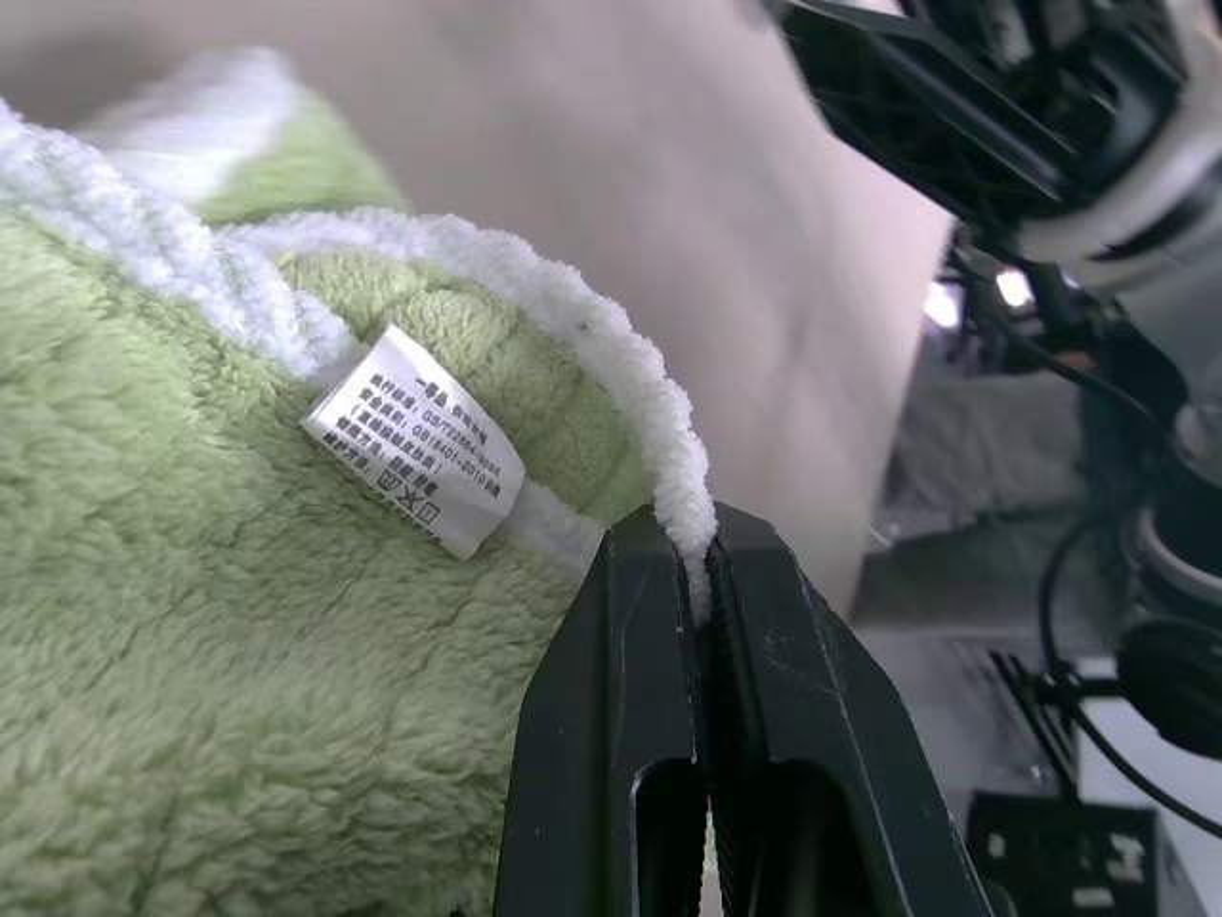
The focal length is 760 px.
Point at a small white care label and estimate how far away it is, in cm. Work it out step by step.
Location: (411, 442)
Edge pixels: (348, 374), (503, 522)
Size in pixels = √((503 - 348)² + (522 - 374)²) = 214 px
Physical size ≈ 2.8 cm
Depth = focal length · physical size / size in pixels = 760 · 2.8 / 214 = 9.9 cm
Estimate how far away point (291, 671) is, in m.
0.080
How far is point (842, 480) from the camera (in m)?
0.299
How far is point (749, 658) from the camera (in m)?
0.066
